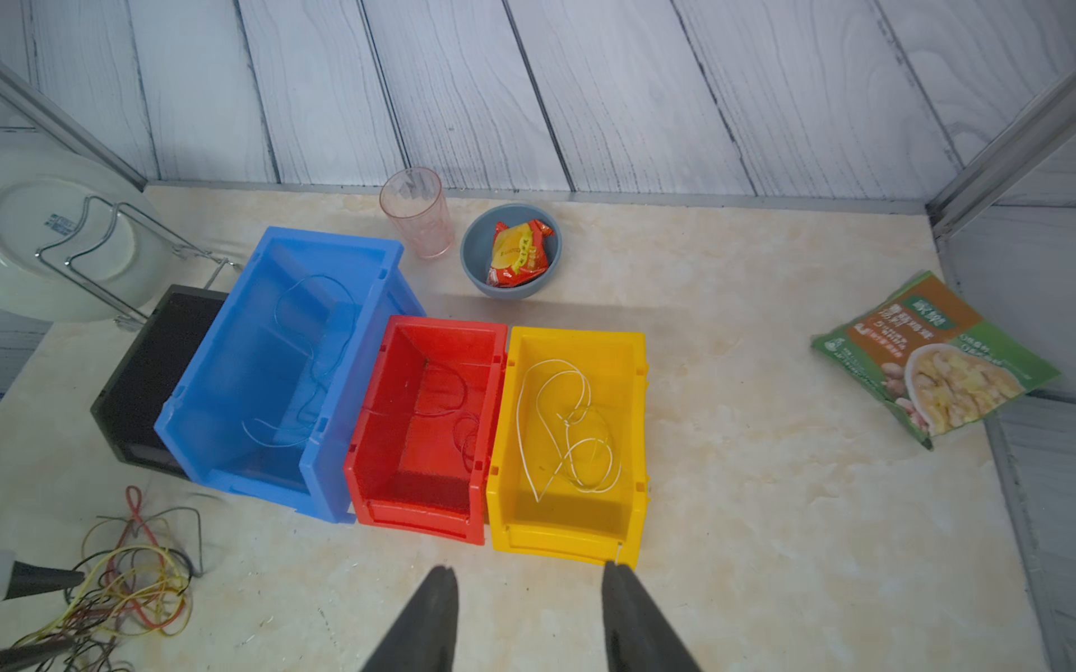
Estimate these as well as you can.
Input: I need the red bin at pixel (419, 517) at the blue bin at pixel (256, 482). Do I move it left or right in the picture?
Output: Left.
Input: Horizontally, relative to the blue bin at pixel (256, 482), is the yellow bin at pixel (559, 541) left or right in the picture?
Output: Right.
Input: Is the width of the yellow bin at pixel (559, 541) under 30 centimeters?
Output: Yes.
